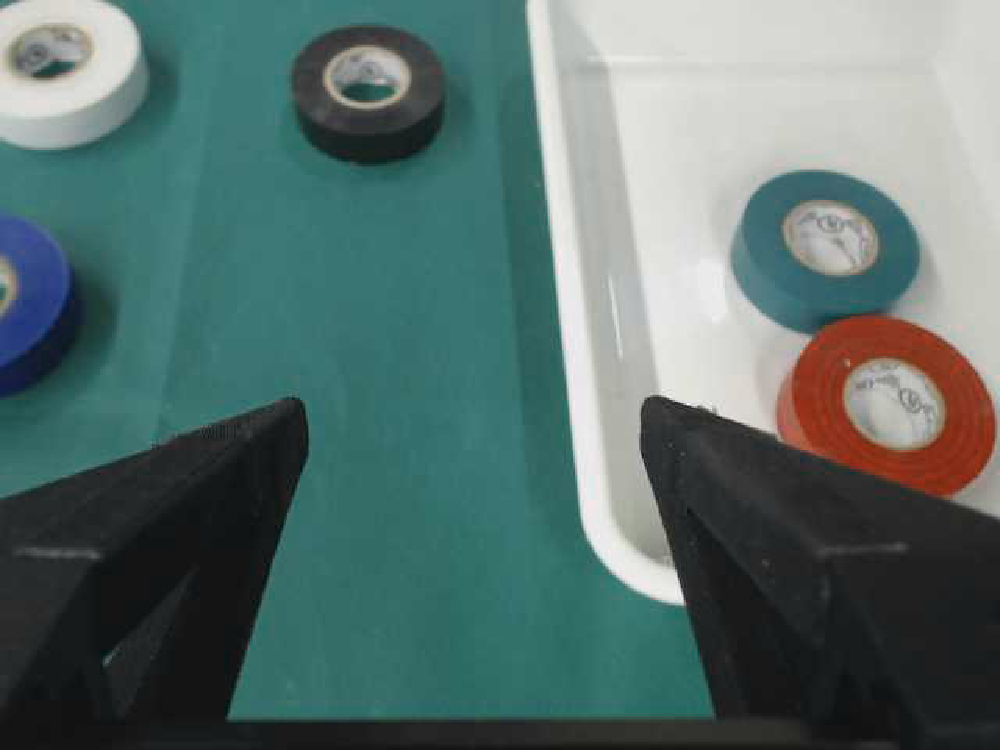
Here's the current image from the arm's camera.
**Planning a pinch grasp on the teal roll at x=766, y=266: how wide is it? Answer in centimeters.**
Roughly 7.4 centimeters

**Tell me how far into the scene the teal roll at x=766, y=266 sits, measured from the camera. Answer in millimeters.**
Roughly 392 millimeters

